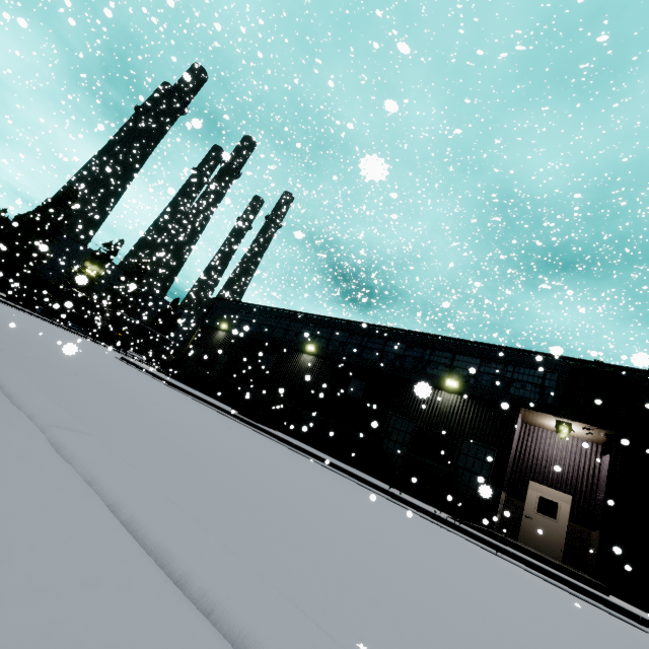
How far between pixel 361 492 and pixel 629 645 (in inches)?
227

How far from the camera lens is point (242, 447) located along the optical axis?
7.36m

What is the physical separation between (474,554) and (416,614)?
21.0ft

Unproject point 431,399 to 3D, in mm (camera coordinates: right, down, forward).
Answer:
(5280, 3679, 16016)

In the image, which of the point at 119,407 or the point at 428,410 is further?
the point at 428,410

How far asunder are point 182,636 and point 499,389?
16.5m

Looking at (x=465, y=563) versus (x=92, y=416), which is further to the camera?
(x=465, y=563)

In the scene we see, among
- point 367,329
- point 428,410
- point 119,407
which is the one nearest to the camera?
point 119,407

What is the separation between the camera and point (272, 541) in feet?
8.55

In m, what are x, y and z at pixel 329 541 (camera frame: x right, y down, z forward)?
(0.05, 2.18, 3.26)

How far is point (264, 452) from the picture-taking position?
8.20 metres

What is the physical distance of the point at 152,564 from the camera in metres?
1.09

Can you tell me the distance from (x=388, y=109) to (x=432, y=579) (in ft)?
15.8

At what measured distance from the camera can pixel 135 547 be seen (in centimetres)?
114

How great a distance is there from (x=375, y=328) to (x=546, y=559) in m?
12.5

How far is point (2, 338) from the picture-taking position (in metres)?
7.15

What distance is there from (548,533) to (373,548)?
14094mm

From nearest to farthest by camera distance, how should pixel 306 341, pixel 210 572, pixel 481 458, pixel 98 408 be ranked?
pixel 210 572 < pixel 98 408 < pixel 481 458 < pixel 306 341

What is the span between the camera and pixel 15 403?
81.2 inches

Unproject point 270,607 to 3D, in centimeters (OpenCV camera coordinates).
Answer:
(-18, 94, 108)

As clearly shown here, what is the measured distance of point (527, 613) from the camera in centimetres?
411

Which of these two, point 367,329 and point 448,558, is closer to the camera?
point 448,558

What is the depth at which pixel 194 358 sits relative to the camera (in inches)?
1067
